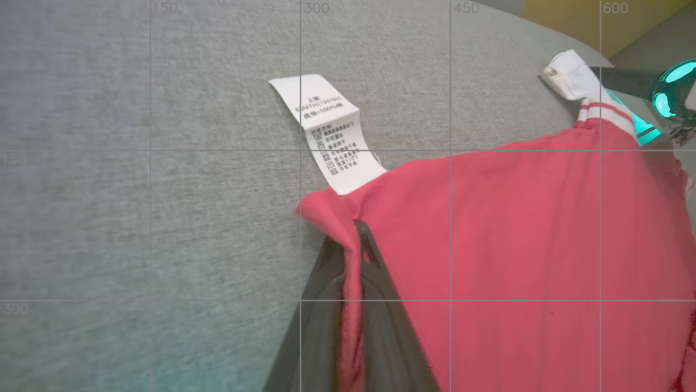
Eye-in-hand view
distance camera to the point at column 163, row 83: 3.8 inches
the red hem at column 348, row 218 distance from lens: 3.7 inches
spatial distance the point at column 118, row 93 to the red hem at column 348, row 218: 3.6 inches
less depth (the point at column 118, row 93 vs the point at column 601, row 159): the point at column 118, row 93
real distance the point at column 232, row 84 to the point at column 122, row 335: 3.7 inches
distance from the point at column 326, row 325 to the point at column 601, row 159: 8.4 inches
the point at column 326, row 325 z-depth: 2.5 inches
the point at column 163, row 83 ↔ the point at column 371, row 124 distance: 3.4 inches
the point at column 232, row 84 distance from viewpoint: 4.2 inches
